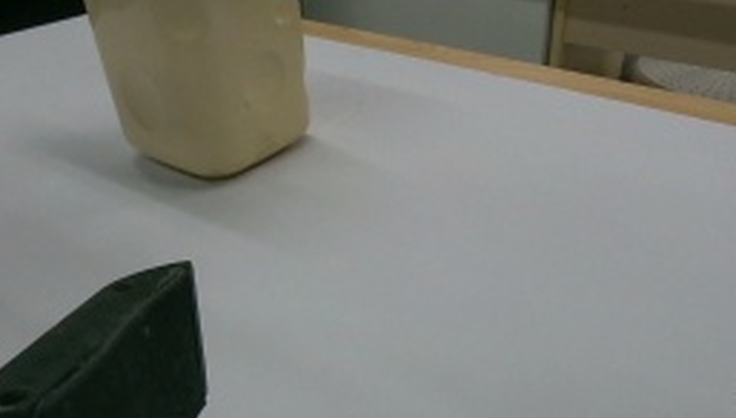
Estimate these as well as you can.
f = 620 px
Let me check the distance from the surface at 545,15 to the surface at 38,219. (Unit: inches) Roughly is fine. approximately 53 inches
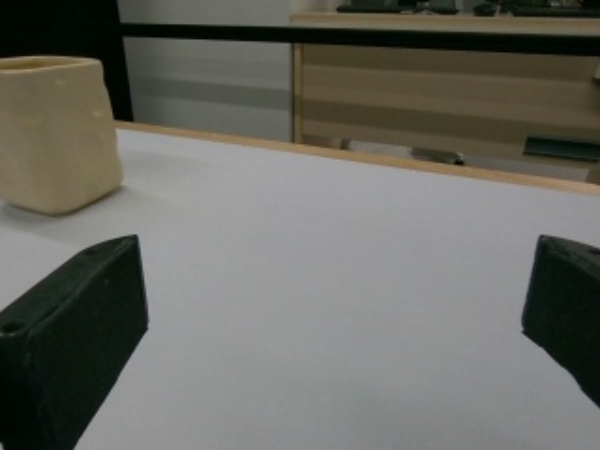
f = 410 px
Let me check the distance from the cup at 40,132 to the surface at 237,323. (Unit: inches) Roughly is fine. approximately 8 inches
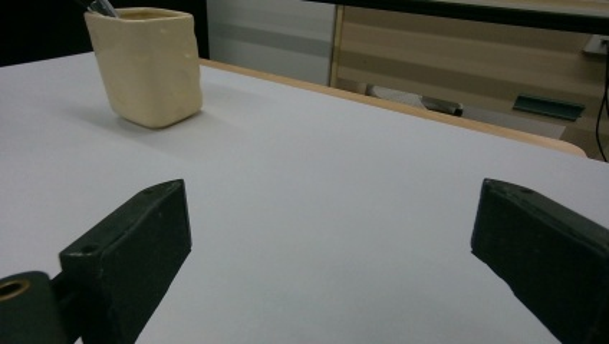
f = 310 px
Let me check the distance from the cup at 147,65 to the surface at 559,68. (Unit: inches) Roughly is fine. approximately 54 inches
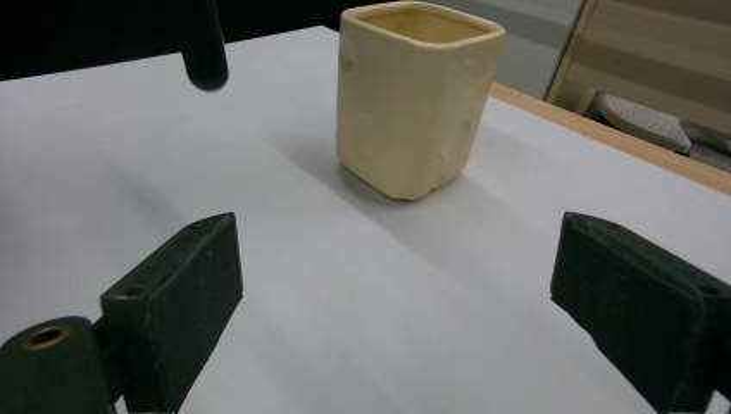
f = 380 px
Let me check the distance from the cup at 414,95 to the surface at 340,394. (Unit: inches) Roughly is fine. approximately 6 inches
